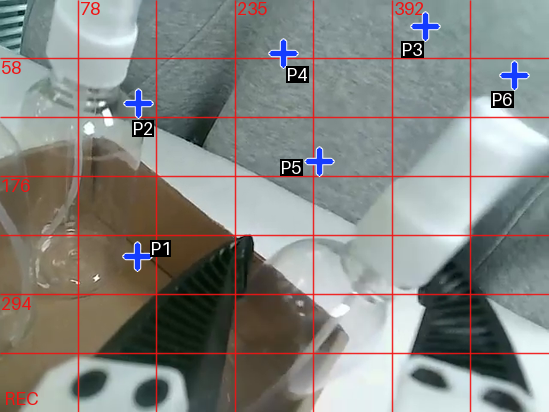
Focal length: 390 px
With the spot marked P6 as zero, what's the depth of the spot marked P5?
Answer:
0.068 meters.
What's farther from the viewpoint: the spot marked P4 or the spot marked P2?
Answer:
The spot marked P2.
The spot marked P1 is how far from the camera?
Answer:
0.205 meters.
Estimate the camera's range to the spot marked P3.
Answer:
0.206 meters.
